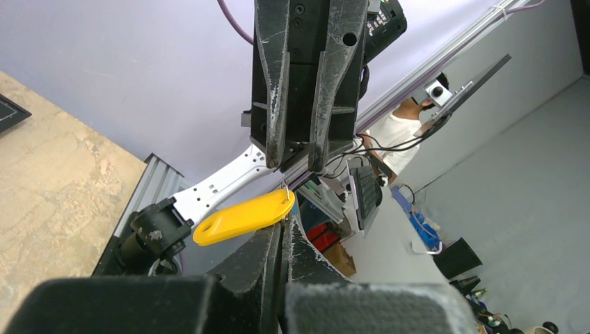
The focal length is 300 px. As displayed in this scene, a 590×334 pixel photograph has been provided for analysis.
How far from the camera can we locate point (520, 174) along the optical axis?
8.411 ft

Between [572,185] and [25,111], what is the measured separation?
3142mm

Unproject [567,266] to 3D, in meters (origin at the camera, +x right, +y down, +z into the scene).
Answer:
(1.836, 0.667, 2.028)

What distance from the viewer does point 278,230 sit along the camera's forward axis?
0.371 feet

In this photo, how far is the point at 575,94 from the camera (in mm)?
2662

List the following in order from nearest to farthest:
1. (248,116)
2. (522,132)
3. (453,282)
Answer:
(248,116)
(453,282)
(522,132)

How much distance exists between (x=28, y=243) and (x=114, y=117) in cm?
34.8

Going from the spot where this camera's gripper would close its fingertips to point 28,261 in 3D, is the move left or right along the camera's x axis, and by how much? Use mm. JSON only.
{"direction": "left", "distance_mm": 374}

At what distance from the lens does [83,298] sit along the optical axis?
0.03 metres

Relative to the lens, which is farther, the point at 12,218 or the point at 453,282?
the point at 453,282

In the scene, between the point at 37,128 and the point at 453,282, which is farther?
the point at 453,282

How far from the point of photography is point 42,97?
611 millimetres

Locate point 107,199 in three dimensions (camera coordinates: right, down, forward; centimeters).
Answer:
(-37.7, 5.8, 58.1)

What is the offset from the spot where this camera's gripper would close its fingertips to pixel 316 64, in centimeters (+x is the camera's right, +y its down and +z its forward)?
(1.9, -9.1, 4.1)

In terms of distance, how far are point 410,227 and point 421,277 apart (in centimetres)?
46.7

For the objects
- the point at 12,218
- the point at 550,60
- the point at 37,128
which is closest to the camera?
the point at 12,218

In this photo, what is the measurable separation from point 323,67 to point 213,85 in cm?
58.8

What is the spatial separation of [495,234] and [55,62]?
2.88 metres

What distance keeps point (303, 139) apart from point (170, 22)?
21.62 inches

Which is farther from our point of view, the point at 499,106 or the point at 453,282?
the point at 499,106

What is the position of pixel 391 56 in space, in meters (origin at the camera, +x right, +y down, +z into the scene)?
(0.208, -0.258, 0.675)

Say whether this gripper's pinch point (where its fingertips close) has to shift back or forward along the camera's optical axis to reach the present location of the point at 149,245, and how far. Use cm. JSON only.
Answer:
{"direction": "forward", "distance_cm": 32.3}

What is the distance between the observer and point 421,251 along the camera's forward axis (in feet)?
8.20

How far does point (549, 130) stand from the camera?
2.62m

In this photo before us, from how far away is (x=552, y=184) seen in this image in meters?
2.36

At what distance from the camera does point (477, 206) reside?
2646 millimetres

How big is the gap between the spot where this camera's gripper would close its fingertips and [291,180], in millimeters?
658
